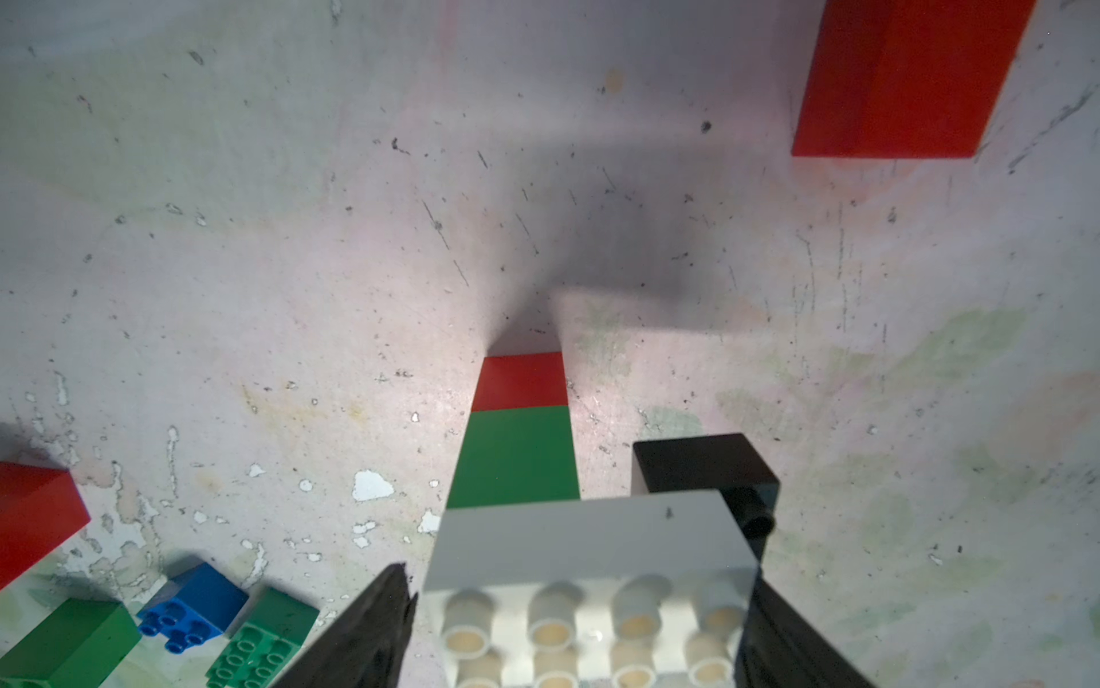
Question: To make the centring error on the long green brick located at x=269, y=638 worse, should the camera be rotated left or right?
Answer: right

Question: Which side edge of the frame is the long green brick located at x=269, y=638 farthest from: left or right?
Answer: right

